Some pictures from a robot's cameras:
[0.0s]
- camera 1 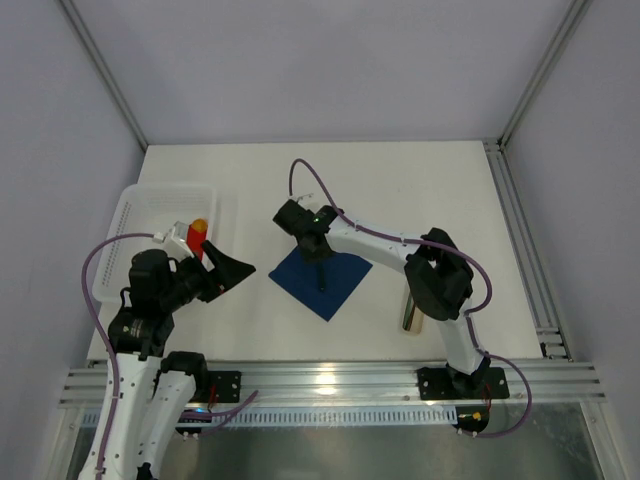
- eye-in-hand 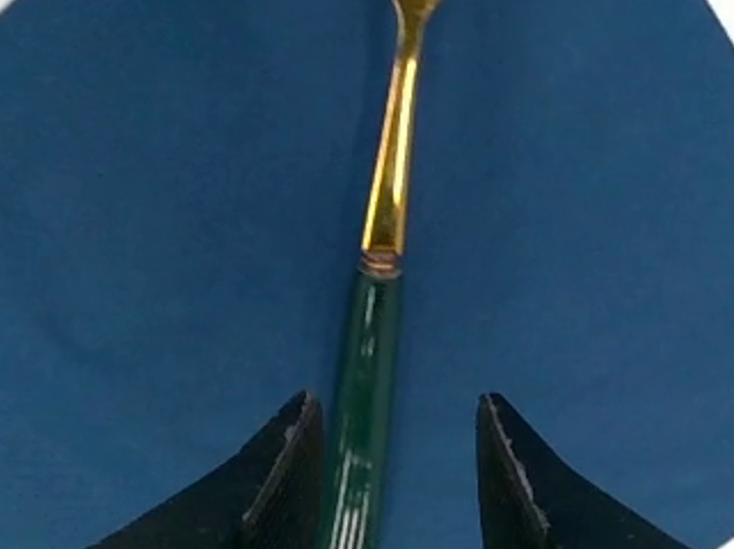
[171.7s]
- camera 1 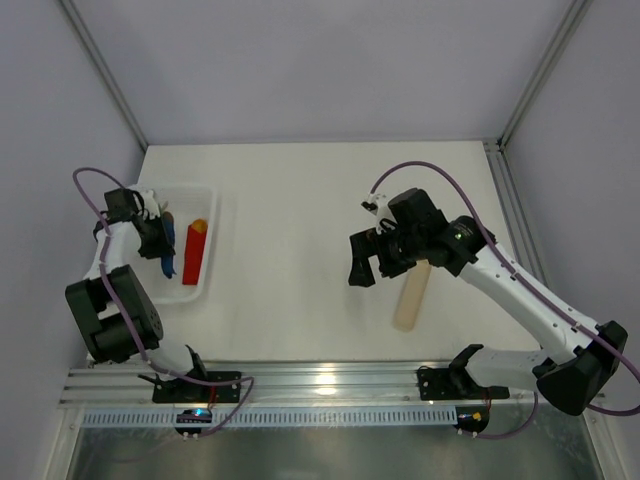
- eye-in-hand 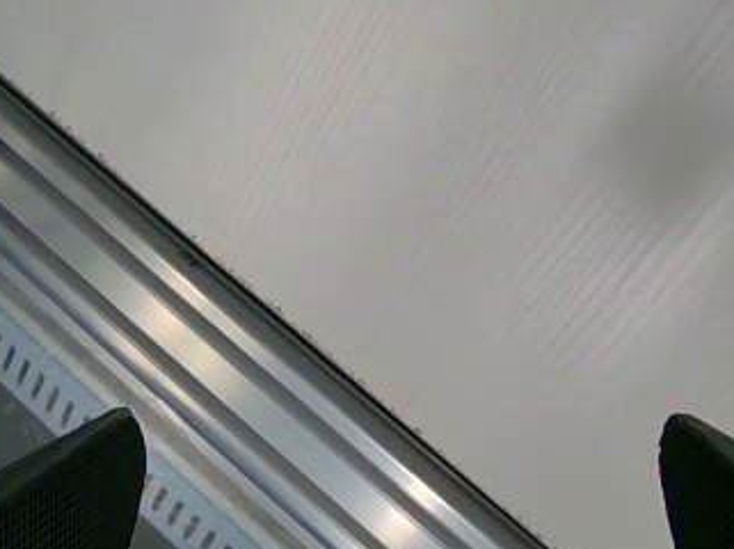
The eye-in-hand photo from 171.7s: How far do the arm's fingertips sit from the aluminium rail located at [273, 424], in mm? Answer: approx. 267 mm
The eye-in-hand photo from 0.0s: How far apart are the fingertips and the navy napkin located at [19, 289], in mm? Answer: approx. 88 mm
